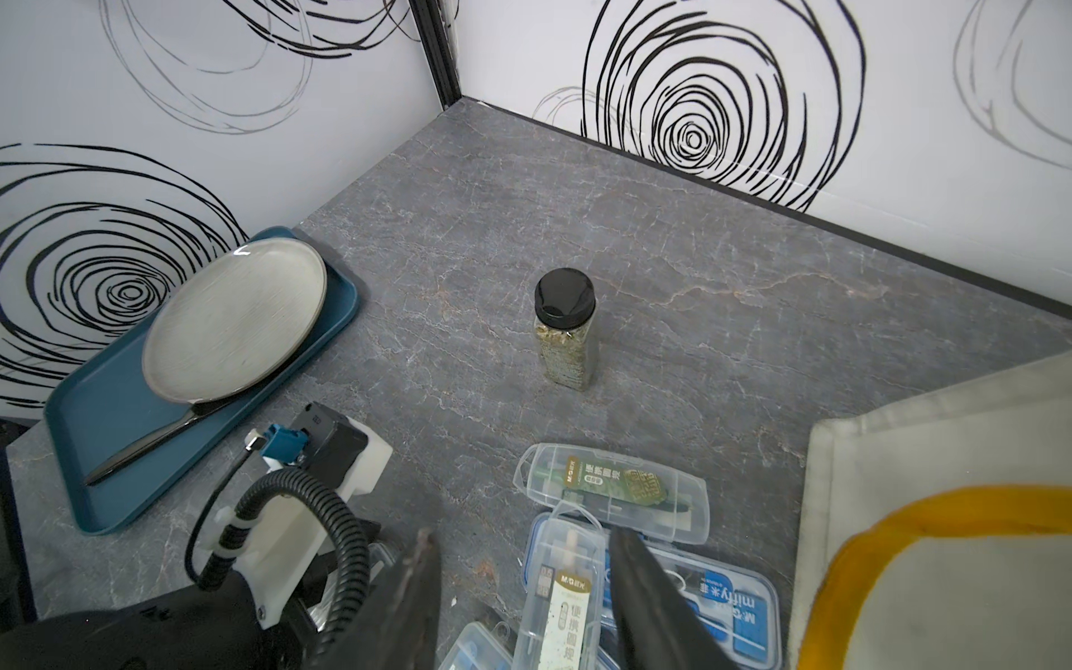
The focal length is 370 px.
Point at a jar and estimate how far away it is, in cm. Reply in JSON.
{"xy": [563, 324], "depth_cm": 25.5}
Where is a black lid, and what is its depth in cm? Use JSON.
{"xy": [563, 289], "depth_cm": 25.9}
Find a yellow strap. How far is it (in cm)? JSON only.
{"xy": [854, 564], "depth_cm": 18.0}
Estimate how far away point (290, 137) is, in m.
0.526
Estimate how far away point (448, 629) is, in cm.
26.1
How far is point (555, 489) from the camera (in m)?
0.279
